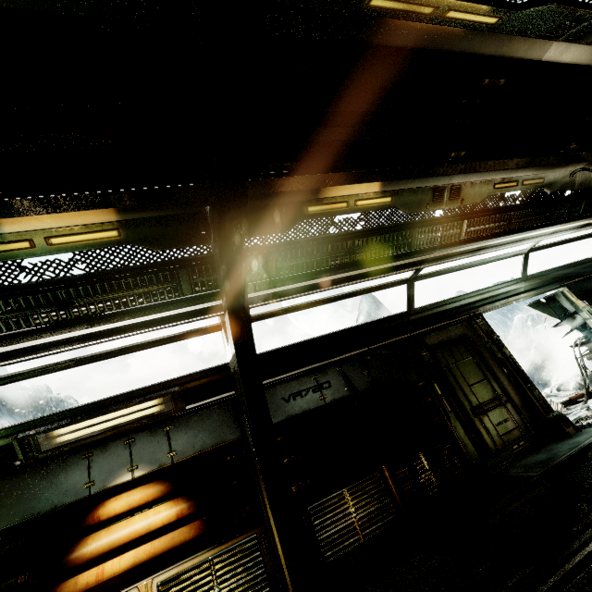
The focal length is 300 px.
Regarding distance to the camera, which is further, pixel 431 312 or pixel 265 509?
pixel 431 312

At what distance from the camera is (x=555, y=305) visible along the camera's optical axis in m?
8.53

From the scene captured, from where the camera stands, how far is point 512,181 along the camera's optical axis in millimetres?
5293

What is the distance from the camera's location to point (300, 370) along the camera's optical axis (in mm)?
5398

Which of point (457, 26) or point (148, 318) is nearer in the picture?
point (457, 26)

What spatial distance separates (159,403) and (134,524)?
153cm

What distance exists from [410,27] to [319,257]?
2.54 m

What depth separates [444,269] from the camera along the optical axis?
616cm

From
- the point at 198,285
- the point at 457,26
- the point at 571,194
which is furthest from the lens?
the point at 571,194

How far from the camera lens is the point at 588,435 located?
5.12 metres

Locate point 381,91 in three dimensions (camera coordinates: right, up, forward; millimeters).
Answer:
(904, 2166, 3129)

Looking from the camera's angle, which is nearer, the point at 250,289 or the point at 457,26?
the point at 457,26

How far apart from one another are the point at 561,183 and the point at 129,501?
30.5 feet

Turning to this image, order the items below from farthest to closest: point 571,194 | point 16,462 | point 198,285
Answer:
point 571,194, point 16,462, point 198,285

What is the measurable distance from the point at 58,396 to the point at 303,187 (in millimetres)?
58012

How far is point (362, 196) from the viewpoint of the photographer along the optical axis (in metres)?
4.17

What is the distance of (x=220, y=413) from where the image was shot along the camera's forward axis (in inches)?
189

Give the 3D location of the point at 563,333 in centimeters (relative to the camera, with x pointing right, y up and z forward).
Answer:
(1744, -244, 1928)

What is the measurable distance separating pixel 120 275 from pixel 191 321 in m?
1.15

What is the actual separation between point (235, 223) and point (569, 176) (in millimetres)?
6946

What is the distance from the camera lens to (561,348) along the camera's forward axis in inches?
736

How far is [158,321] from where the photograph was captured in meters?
3.85

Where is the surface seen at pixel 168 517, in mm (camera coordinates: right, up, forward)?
(-1754, -3055, 4082)
